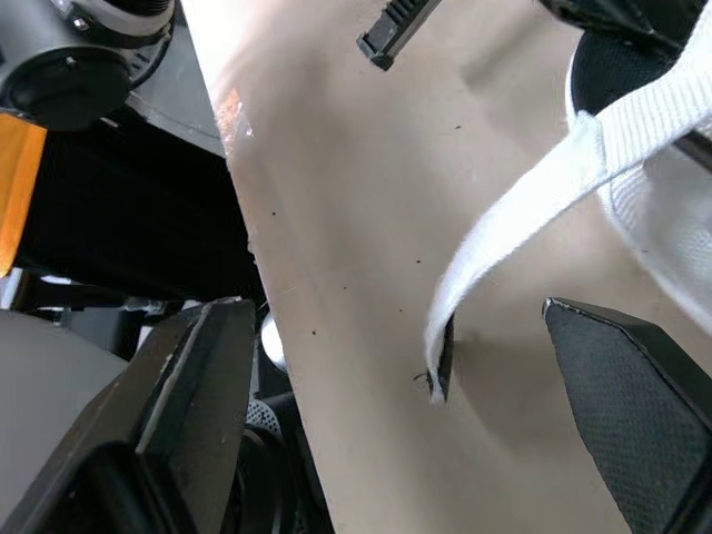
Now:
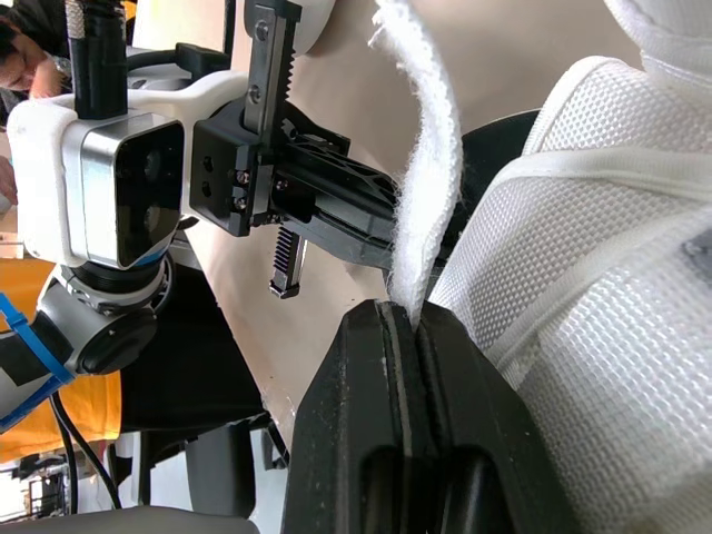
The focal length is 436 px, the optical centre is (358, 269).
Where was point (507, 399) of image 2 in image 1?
on the gripper
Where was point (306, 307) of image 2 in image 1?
[373, 127]
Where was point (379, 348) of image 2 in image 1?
on the gripper
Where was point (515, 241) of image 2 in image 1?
out of view
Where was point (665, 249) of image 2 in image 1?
out of view
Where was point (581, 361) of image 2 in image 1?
out of view
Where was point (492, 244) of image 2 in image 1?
out of view
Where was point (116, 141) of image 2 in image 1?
out of view
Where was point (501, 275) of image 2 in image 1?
out of view
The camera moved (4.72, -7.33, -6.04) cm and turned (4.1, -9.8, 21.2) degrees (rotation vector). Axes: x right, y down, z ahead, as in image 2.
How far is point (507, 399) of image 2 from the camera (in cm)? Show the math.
In image 1: it moves with the camera, so can't triangulate
Depth: about 6.4 cm
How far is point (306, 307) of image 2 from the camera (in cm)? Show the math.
In image 1: (373, 127)
Lens distortion: small
Without the rotation = (373, 127) rotated by (-4.1, 9.8, -21.2) degrees = (399, 149)
Shift in y = 149 - 307 = -158 px
Pixels from centre = 149 - 269 = -120 px
Depth = (focal length * move down - pixels from centre * move ahead) / shift = (436 * (-7.33) - (-120) * (-6.04)) / (-158) = (-3195.88 - 724.8) / (-158) = -3920.68 / (-158) = 24.8 cm
